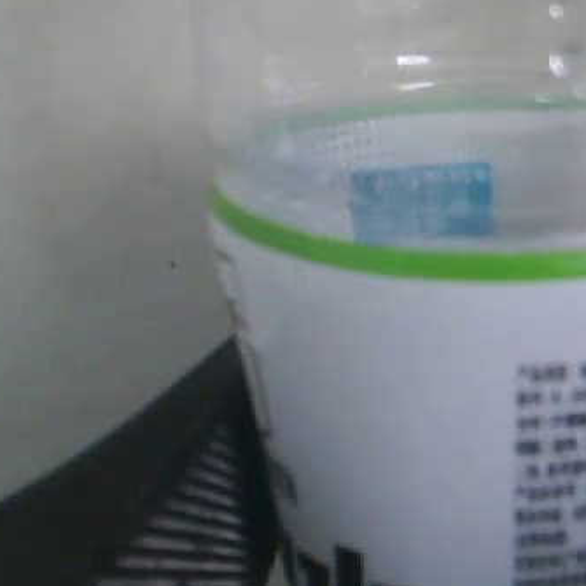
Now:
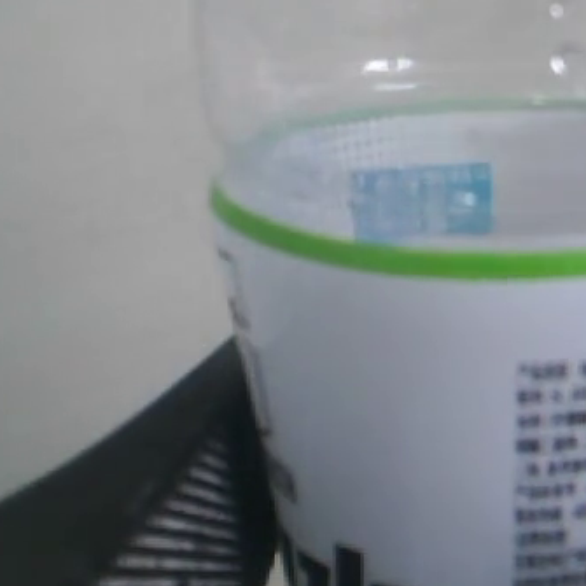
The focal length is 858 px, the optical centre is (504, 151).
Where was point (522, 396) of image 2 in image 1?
moved
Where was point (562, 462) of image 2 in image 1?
moved
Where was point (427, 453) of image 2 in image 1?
moved
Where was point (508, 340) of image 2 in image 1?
moved
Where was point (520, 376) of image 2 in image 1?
moved
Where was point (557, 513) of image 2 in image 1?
moved
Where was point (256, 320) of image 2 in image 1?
on the gripper
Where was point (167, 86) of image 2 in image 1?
out of view
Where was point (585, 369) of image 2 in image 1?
moved
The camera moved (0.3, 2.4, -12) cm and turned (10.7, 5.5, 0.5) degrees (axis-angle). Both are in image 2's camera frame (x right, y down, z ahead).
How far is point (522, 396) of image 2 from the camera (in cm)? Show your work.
In image 1: it moved, so can't triangulate
Depth: about 7.0 cm
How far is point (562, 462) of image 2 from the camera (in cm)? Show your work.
In image 1: it moved, so can't triangulate
Depth: about 7.2 cm
